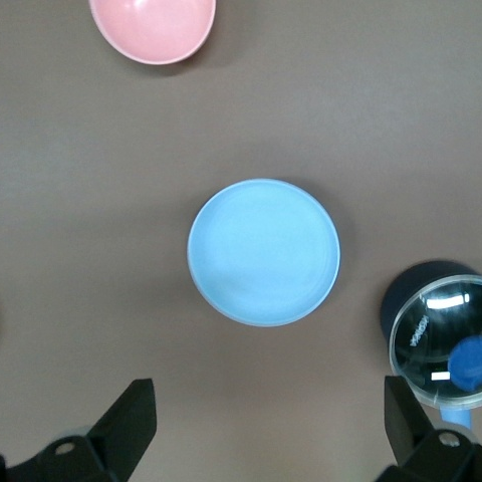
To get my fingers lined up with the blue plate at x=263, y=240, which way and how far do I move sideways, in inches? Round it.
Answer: 1in to the left to line up with the blue plate at x=263, y=240.
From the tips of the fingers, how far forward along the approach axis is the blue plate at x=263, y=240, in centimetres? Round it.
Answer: Still 37cm.
